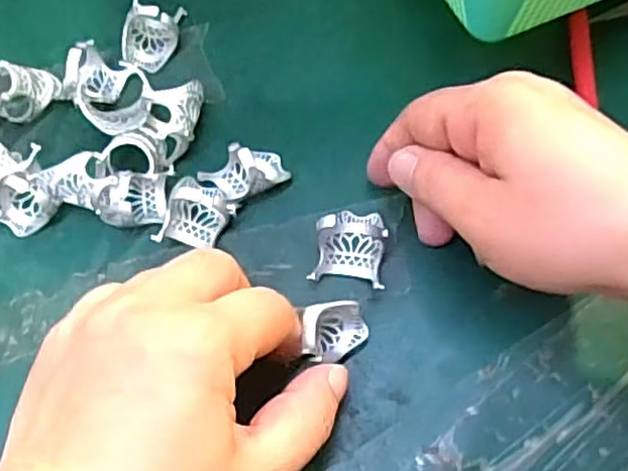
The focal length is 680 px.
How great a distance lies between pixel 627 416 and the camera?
0.249 metres

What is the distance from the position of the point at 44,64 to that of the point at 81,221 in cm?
8.6

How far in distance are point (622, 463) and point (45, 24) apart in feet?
1.047

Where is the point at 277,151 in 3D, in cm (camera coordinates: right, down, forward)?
(-1.6, -3.6, 29.9)

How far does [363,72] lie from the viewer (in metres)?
0.314

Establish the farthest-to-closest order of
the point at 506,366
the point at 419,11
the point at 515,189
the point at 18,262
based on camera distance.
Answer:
the point at 419,11 → the point at 18,262 → the point at 506,366 → the point at 515,189

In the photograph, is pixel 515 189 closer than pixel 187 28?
Yes

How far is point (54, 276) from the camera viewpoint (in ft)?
0.941

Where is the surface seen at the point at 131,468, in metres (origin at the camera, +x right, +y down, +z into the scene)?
(-0.048, 0.062, 0.178)

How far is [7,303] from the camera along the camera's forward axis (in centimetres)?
28.0

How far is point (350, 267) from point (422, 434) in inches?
2.74

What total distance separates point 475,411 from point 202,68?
0.195 meters

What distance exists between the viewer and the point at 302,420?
213mm

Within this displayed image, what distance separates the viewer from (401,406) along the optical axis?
256mm

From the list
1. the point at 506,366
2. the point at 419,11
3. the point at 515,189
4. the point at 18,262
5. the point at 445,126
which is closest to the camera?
the point at 515,189

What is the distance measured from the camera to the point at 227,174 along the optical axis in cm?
29.5

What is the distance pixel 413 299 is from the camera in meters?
0.271

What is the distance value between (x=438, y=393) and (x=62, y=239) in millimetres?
170

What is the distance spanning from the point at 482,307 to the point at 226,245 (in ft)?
0.354

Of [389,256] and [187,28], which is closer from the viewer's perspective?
[389,256]

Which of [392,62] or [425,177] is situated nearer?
[425,177]

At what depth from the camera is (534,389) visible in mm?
255

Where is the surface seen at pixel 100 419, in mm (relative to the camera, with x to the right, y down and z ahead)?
(-58, 50, 184)
